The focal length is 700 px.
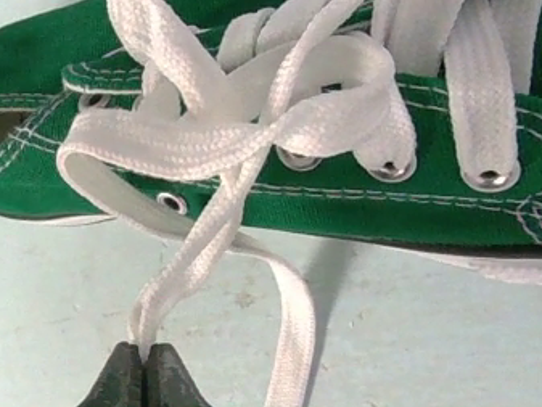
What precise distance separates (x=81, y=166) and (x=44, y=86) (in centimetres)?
5.3

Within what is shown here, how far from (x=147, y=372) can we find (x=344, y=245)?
87mm

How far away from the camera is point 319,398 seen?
0.20m

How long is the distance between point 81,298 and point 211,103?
142 millimetres

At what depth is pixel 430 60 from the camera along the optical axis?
13.4cm

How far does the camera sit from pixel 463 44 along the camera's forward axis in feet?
0.43

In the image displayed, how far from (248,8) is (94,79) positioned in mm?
43

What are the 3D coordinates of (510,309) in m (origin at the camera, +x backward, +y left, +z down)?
(-0.176, -0.056, 0.026)

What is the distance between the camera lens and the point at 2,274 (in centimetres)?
26.4

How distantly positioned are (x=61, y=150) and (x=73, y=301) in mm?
126

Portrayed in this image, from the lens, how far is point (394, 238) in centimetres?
15.5

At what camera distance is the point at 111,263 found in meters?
0.24

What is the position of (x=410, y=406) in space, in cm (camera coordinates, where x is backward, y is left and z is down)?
(-18.7, -3.6, 5.4)

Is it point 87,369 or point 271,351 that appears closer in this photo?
point 271,351

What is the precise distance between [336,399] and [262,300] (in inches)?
1.40

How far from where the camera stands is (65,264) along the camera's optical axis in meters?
0.25

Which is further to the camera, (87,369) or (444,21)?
(87,369)

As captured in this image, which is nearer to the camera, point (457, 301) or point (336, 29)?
point (336, 29)

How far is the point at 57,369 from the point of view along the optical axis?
250 millimetres

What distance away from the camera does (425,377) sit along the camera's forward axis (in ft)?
0.61

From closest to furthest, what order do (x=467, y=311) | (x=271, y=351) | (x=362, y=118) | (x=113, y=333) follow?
(x=362, y=118), (x=467, y=311), (x=271, y=351), (x=113, y=333)

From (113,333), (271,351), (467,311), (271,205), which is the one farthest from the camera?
(113,333)

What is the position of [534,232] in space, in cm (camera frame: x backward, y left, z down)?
(-13.9, -4.8, 0.6)
